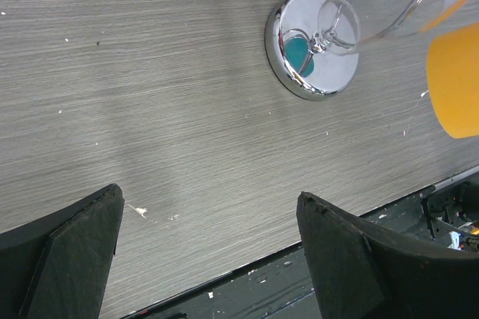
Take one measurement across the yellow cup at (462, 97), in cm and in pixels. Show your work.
Physical size ≈ 7.6 cm
Opposite edges: (462, 28), (462, 137)
Size in the image = 137 - 28 = 109 px
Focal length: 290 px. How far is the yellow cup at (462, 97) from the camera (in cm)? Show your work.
Distance from the camera = focal length * physical size / size in the image = 290 * 7.6 / 109 = 20.2 cm
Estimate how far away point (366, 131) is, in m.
0.431
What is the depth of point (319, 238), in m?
0.115
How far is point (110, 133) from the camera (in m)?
0.297
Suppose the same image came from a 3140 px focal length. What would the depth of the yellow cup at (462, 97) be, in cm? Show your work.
Distance from the camera = focal length * physical size / size in the image = 3140 * 7.6 / 109 = 218.9 cm
